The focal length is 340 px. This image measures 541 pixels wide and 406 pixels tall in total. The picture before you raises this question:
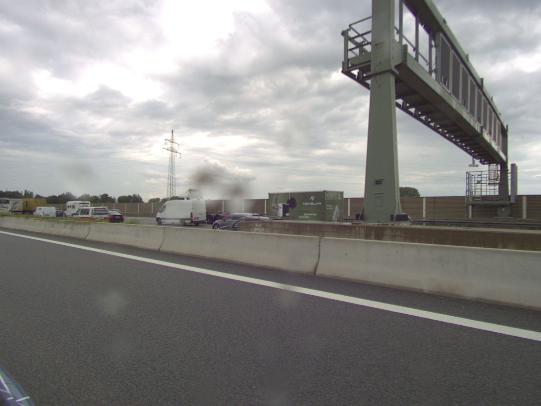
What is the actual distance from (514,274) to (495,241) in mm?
1631

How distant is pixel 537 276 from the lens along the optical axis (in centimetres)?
489

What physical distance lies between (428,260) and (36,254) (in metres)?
11.4

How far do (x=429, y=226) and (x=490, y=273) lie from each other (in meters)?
3.08

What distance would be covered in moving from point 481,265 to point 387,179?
11.4ft

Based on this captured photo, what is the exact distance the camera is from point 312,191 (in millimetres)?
19607

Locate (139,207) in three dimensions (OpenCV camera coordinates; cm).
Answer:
(-3063, 95, 7801)

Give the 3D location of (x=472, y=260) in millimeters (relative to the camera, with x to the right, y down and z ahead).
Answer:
(3213, 880, 5448)

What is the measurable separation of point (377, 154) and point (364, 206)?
1.33 m

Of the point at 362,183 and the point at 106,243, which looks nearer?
the point at 362,183

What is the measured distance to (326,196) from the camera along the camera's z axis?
19.1 metres

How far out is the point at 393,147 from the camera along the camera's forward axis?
27.6 ft

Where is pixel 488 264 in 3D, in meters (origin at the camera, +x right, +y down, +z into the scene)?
(3.36, 0.93, 5.30)

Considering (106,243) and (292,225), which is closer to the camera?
(292,225)

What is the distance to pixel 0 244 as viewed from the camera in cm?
1393

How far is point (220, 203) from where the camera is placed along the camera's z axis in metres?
50.7

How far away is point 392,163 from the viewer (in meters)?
8.41

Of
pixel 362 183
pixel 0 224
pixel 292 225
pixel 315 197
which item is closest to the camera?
pixel 362 183

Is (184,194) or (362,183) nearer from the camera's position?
(362,183)

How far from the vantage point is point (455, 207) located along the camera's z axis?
106 ft

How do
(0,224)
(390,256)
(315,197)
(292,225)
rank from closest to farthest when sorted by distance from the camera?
(390,256)
(292,225)
(315,197)
(0,224)

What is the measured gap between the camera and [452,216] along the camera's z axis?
107 feet

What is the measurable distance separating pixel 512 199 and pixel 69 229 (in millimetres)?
31462
